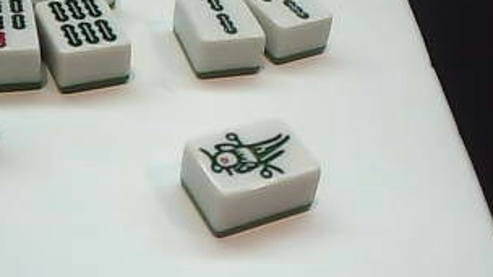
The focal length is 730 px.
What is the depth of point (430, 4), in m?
0.42
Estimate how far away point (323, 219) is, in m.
0.28
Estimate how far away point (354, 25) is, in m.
0.40
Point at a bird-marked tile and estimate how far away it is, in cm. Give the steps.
Position in the image: (248, 174)
Edges: (187, 194), (312, 156)
Size in the image = sqrt((312 - 187)^2 + (194 - 156)^2) = 131 px
Real size: about 4.8 cm
Depth = focal length * real size / size in the image = 730 * 4.8 / 131 = 26.7 cm
